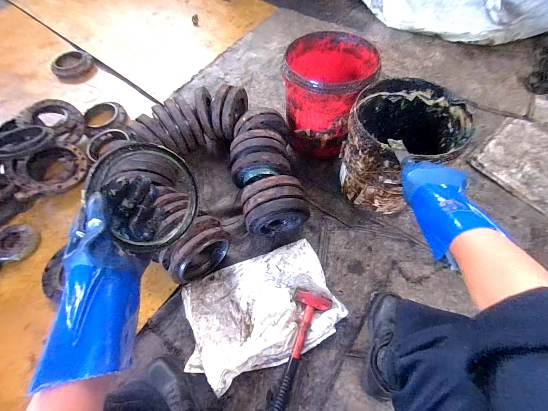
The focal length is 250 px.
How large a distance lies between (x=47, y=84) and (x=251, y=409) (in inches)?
60.89

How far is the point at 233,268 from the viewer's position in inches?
31.39

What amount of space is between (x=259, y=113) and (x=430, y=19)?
120.4cm

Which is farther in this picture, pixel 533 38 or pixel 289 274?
pixel 533 38

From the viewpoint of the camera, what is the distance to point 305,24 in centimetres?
141.8

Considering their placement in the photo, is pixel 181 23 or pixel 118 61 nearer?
pixel 118 61

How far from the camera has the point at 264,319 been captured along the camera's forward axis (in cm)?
71.7

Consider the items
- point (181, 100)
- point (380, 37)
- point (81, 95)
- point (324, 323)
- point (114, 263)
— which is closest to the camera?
point (114, 263)

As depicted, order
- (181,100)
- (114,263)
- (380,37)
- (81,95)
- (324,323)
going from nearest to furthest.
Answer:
1. (114,263)
2. (324,323)
3. (181,100)
4. (81,95)
5. (380,37)

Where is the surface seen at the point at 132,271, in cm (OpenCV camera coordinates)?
(-17.9, 8.3, 32.1)

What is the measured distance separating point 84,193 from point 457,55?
1.686 meters

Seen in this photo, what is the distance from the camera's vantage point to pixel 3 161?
0.862 meters

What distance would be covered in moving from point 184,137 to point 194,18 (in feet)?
3.341

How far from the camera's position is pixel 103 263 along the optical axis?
0.297 m

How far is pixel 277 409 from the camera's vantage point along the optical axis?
2.066 ft

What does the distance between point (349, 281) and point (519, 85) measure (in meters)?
1.266

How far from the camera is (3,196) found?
890 millimetres

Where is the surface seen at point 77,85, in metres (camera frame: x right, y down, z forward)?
(-0.927, -0.566, 1.197)

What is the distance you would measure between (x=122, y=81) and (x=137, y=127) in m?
0.585

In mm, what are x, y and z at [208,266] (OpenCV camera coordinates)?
(-207, 191, 794)

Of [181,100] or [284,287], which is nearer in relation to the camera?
[284,287]

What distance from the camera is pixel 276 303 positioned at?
0.740 m

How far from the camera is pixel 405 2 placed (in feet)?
4.605
